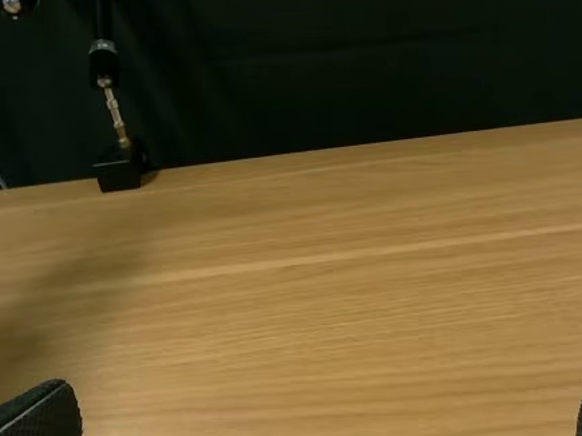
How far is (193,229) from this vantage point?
0.497 m

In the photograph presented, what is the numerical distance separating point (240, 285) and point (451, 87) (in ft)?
1.437

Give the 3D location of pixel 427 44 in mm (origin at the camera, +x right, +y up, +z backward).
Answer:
(176, 223, -657)

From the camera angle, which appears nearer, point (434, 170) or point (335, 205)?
point (335, 205)

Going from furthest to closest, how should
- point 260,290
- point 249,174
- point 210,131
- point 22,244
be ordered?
point 210,131 → point 249,174 → point 22,244 → point 260,290

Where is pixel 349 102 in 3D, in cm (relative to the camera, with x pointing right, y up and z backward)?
(8.0, 15.6, -69.8)

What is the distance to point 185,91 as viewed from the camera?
704 millimetres

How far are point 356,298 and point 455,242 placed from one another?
10.2cm

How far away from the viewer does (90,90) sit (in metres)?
0.698

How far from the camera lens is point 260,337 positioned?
0.351 m

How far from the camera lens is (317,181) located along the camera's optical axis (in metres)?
0.546

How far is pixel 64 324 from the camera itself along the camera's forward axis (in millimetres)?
398

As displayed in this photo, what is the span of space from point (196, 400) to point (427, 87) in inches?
20.64

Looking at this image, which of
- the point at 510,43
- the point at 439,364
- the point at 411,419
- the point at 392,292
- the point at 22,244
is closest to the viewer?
the point at 411,419

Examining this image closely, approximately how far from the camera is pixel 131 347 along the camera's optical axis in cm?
36.4

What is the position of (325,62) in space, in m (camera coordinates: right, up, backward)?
(0.046, 0.203, -0.675)

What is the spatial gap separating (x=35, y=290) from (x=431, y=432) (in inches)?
13.39

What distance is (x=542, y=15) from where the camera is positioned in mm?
632

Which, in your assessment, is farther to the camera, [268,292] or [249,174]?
[249,174]

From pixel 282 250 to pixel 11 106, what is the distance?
0.489m

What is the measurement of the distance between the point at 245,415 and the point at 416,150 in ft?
1.247

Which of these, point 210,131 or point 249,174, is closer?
point 249,174

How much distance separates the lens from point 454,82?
0.678 m
